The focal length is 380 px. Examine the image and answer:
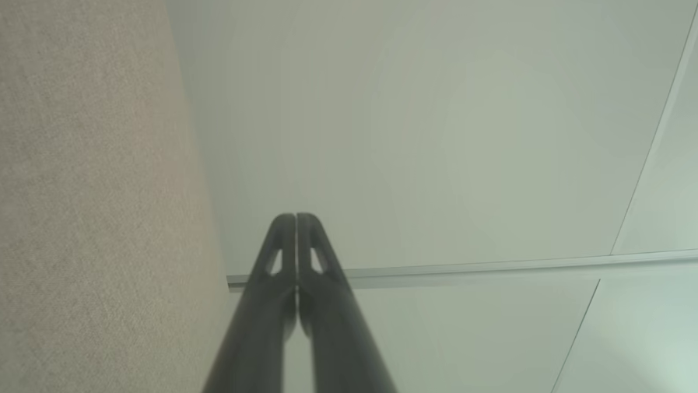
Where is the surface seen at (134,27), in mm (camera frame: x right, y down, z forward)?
(-164, -130, 268)

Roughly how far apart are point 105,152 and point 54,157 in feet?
0.158

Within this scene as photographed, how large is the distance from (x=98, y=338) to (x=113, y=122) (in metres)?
0.137

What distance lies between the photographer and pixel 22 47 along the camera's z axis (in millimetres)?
157

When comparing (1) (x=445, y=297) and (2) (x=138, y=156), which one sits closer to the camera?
(2) (x=138, y=156)

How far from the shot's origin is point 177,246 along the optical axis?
0.338 m

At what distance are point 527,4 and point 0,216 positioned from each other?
26.27 inches

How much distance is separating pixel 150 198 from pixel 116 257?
0.065m

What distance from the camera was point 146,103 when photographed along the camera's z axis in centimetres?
28.5

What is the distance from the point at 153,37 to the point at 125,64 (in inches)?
2.49

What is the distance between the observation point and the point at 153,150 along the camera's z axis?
0.973 feet

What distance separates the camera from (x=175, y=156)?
344 mm

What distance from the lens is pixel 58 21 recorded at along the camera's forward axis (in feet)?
0.597

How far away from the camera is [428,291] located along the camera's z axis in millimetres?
897

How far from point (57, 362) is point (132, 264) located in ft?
0.265

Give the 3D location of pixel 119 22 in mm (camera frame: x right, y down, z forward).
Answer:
(-163, -124, 247)

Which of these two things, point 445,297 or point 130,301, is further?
point 445,297

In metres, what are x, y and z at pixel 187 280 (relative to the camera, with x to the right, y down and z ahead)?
(-0.156, 0.082, 0.360)

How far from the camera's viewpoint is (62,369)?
18.7 centimetres

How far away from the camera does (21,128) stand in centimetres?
15.7
